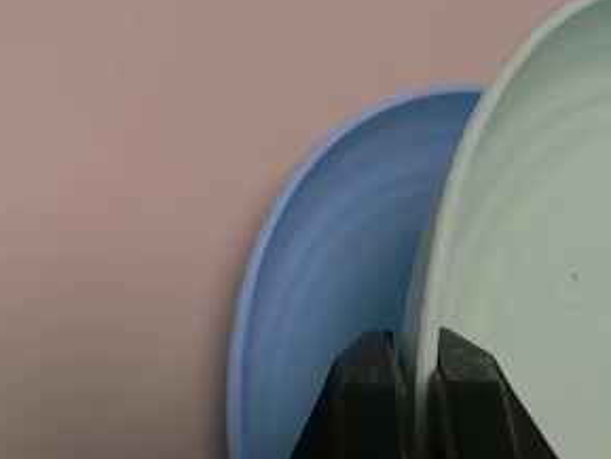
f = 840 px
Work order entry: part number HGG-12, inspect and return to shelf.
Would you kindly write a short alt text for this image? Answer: A gripper pinches the edge of a pale green dish above a blue dish on a pinkish surface.
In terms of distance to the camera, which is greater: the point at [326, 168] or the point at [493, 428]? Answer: point at [326, 168]
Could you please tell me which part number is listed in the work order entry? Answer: The part number listed is HGG-12.
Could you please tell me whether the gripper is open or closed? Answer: Closed on a rim
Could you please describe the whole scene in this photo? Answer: A black gripper is holding the rim of a pale green, round plate or shallow bowl. Behind it, a similar blue one rests on a plain pinkish surface.
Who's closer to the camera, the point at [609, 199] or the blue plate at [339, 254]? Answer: point at [609, 199]
